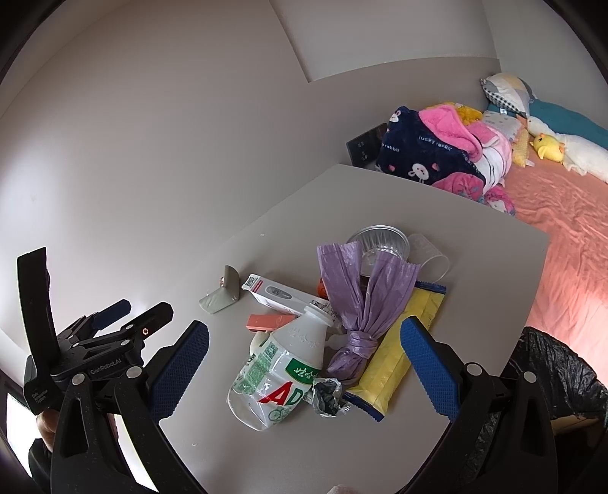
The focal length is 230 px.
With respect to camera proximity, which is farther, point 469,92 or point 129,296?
point 469,92

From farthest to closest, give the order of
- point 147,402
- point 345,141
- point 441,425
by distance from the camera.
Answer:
1. point 345,141
2. point 441,425
3. point 147,402

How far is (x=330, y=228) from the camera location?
1.259ft

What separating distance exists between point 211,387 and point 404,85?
89.7 cm

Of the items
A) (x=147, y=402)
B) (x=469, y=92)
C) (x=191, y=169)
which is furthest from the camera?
(x=469, y=92)

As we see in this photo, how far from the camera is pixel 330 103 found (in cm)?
46.0

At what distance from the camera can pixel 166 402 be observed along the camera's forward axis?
2.35 inches

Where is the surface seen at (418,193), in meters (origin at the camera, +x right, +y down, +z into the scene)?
(0.199, -0.109, 0.363)

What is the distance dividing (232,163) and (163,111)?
0.577 feet

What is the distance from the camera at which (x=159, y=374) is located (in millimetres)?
61

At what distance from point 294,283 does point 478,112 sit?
89.4 cm

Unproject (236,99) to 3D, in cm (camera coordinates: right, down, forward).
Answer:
(-12.8, -29.3, 35.2)

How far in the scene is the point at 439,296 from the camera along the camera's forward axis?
214 millimetres

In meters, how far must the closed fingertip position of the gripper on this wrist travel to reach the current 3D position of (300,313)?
0.135

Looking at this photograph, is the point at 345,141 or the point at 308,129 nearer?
the point at 308,129

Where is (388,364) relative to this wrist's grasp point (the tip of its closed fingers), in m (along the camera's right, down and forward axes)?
(0.075, 0.062, 0.056)

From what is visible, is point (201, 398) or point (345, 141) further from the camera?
point (345, 141)

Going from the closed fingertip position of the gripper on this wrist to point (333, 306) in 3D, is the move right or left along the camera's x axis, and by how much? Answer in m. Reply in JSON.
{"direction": "right", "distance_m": 0.028}

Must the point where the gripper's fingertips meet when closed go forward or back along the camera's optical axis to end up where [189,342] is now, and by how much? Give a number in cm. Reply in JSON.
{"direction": "back", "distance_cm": 4.5}

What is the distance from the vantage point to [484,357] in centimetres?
16.4

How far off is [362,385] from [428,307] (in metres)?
0.102

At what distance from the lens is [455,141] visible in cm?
40.3

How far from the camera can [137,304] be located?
0.401m

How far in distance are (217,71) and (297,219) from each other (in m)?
0.332

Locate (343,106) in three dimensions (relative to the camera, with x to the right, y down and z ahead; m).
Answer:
(0.095, -0.365, 0.482)

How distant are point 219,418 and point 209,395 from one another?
0.117ft

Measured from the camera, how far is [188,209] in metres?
0.399
